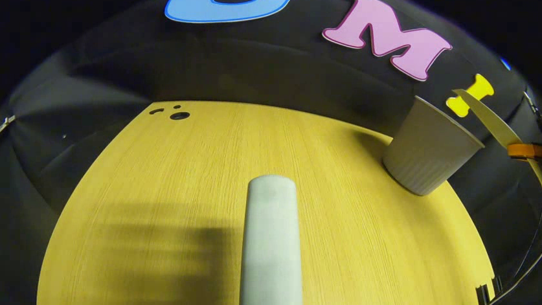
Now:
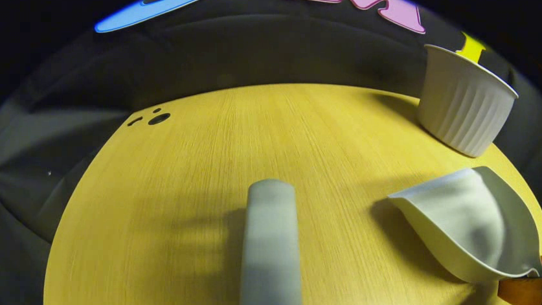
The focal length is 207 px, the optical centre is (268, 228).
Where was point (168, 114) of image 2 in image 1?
[187, 113]
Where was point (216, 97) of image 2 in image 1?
[229, 109]
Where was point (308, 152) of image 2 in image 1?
[291, 171]
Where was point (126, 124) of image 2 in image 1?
[148, 112]
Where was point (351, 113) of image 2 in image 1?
[330, 146]
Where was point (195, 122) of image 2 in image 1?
[211, 128]
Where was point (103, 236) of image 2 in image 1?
[130, 200]
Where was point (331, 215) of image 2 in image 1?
[297, 213]
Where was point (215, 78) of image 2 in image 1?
[233, 91]
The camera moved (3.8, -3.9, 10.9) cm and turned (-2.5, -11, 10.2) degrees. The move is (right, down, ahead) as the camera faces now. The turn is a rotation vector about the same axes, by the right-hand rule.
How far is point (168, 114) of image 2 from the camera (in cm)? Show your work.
Match in image 1: (187, 113)
Lens distortion: too large to triangulate
Depth by eye ≈ 37.2 cm
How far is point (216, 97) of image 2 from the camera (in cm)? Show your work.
Match in image 1: (229, 109)
Lens distortion: too large to triangulate
Depth by eye ≈ 39.4 cm
